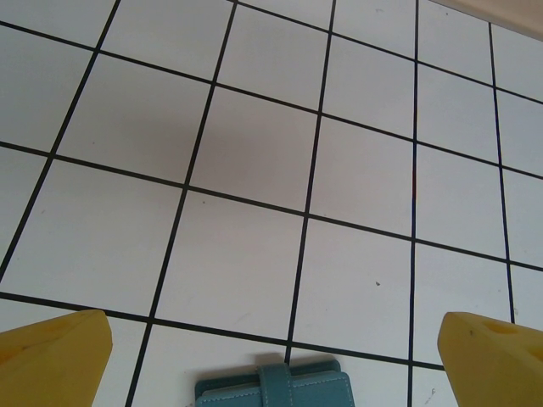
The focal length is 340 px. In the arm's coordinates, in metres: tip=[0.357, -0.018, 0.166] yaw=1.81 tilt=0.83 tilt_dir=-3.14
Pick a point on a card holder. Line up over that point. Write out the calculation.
Card holder: pixel (276, 388)
Where the gripper would land: (218, 325)
Error right in the picture: about 0.037 m
Error up in the picture: about -0.038 m
Picture right, in the arm's axes = (cos(yaw), sin(yaw)) = (cos(1.81), sin(1.81)) = (-0.237, 0.972)
Picture up, in the arm's axes = (-sin(yaw), cos(yaw)) = (-0.972, -0.237)
Move = error right * picture right + error up * picture up = 0.037 * (-0.237, 0.972) + (-0.038) * (-0.972, -0.237) = (0.028, 0.045) m
Target = tip + move = (0.357, -0.018) + (0.028, 0.045) = (0.385, 0.027) m
Length of the move = sqrt(0.028^2 + 0.045^2) = 0.053 m
Lined up to begin with (within 0.02 m)? 0.053 >= 0.02, so no
